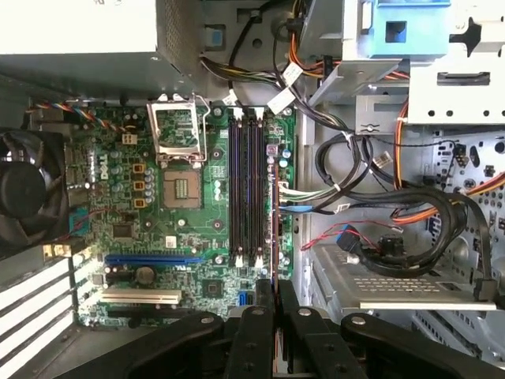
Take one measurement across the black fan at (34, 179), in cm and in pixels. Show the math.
Actual size: about 9.0 cm
Edge pixels: (34, 132), (34, 245)
Size in pixels = 245 - 132 = 113 px
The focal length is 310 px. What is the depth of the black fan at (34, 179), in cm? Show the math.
Depth = focal length * actual size / size in pixels = 310 * 9.0 / 113 = 24.7 cm
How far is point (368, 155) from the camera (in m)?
0.30
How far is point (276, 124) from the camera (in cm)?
31.9
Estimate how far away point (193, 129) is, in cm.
30.9
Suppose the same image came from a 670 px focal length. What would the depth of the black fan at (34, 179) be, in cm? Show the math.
Depth = focal length * actual size / size in pixels = 670 * 9.0 / 113 = 53.4 cm
